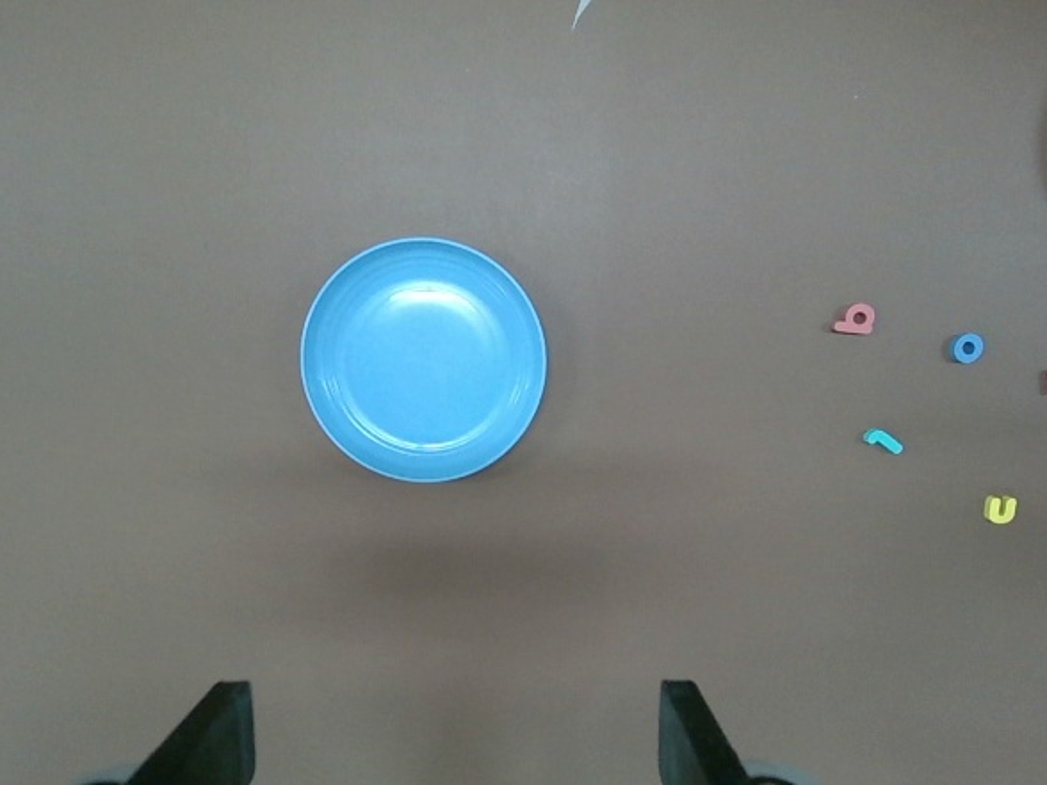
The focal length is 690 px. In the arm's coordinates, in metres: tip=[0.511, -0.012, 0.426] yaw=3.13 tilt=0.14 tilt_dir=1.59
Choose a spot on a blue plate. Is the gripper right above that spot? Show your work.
Blue plate: at (422, 356)
Going straight down, the gripper lands at: (487, 396)
Offset right in the image: about -0.052 m
Offset up in the image: about 0.034 m
Image right, in the arm's axes = (cos(yaw), sin(yaw)) = (cos(3.13), sin(3.13)) = (-1.000, 0.012)
Image up, in the arm's axes = (-sin(yaw), cos(yaw)) = (-0.012, -1.000)
Move = offset right * image right + offset up * image up = -0.052 * (-1.000, 0.012) + 0.034 * (-0.012, -1.000) = (0.052, -0.035) m
Target = tip + move = (0.511, -0.012) + (0.052, -0.035) = (0.563, -0.047) m
Length of the move = sqrt(0.052^2 + (-0.035)^2) = 0.063 m
Lined up (within 0.02 m)? 0.063 >= 0.02, so no
